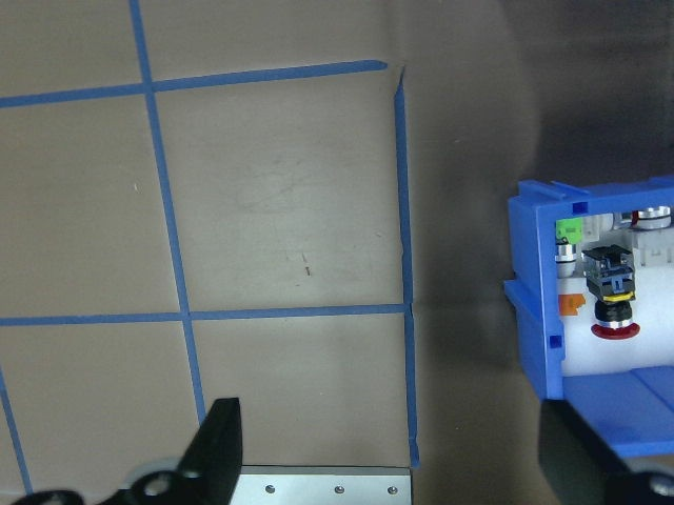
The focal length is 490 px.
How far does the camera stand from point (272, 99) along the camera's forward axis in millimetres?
464

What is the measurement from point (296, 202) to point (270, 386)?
20.8 centimetres

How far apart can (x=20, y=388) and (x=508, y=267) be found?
56.9 cm

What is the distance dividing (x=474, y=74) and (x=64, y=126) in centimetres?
40.3

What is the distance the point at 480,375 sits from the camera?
0.510 m

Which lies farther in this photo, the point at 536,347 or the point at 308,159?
the point at 308,159

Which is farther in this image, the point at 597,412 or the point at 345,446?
the point at 345,446

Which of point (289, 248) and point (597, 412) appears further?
point (289, 248)

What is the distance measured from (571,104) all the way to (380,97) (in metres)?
0.172

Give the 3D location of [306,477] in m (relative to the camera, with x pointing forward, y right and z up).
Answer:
(0.554, -0.039, -0.255)

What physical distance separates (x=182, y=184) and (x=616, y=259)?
15.99 inches

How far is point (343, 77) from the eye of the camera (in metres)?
0.452

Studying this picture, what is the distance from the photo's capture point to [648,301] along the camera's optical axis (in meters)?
0.452

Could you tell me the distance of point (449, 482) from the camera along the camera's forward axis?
544 millimetres

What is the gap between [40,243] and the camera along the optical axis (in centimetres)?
52.4

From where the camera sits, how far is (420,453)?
53.9 cm

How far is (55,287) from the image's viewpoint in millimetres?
535

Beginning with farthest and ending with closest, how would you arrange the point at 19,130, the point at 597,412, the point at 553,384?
the point at 19,130 > the point at 597,412 > the point at 553,384

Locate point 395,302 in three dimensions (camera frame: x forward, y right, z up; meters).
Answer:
(0.500, 0.055, -0.051)

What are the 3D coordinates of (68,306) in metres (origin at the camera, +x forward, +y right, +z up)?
(0.539, -0.302, -0.060)

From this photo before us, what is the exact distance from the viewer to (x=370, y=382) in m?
0.525

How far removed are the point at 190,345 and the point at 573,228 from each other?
40.1 centimetres

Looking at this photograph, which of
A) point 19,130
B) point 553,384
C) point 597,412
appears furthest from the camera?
point 19,130
